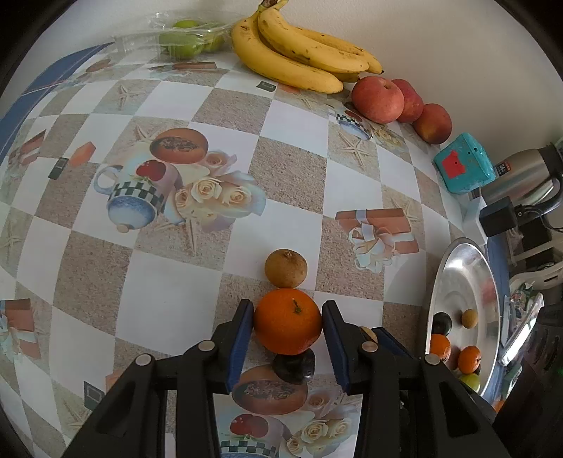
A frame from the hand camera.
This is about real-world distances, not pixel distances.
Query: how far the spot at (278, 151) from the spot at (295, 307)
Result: ~134 millimetres.
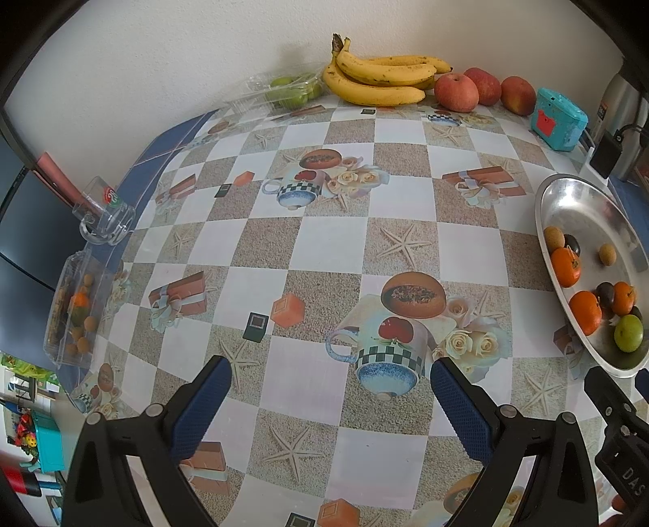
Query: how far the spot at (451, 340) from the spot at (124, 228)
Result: ~515 millimetres.
